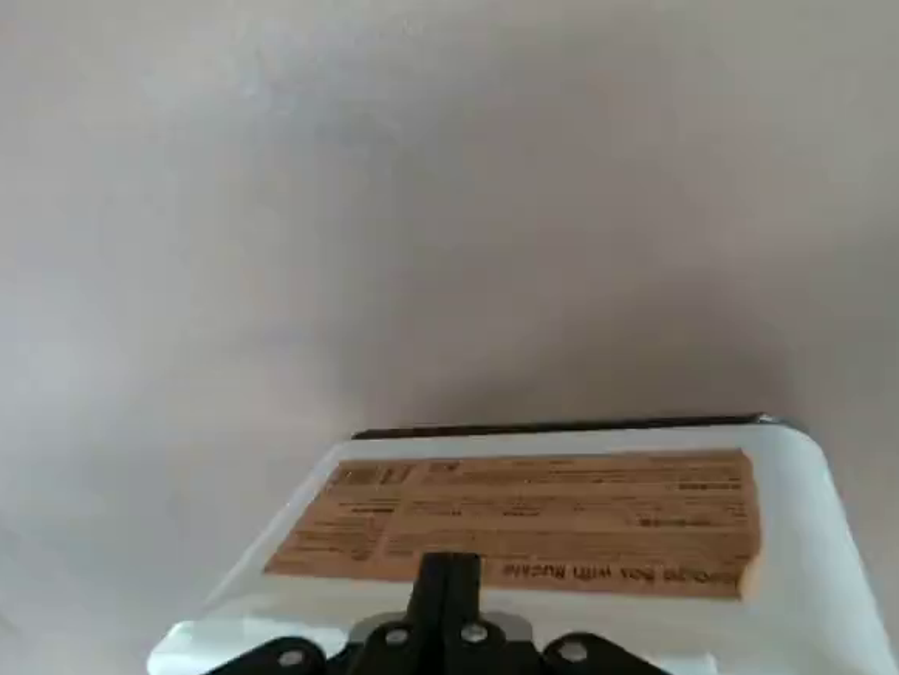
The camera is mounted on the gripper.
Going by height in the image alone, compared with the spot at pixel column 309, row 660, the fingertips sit higher.
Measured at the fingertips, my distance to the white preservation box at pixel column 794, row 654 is 8 cm.
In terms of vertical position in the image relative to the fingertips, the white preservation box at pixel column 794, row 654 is further down.
